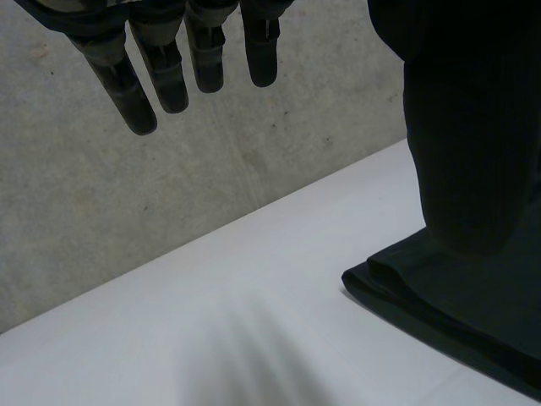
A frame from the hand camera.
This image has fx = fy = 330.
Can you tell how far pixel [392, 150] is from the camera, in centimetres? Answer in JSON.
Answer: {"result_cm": 78.8}
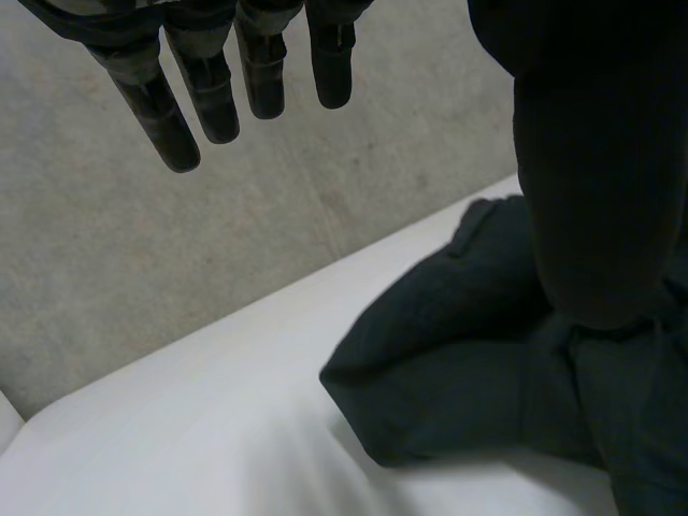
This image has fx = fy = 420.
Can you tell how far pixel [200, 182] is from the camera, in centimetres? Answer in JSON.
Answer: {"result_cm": 69.0}
